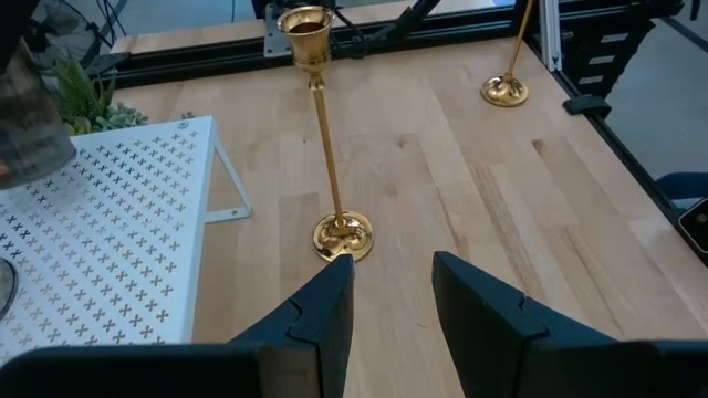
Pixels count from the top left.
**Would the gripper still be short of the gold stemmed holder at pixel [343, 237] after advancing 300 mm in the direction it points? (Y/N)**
N

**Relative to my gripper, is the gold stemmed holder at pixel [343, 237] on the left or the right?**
left

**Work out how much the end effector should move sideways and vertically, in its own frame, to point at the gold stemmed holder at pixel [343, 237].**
25 mm left, 106 mm down

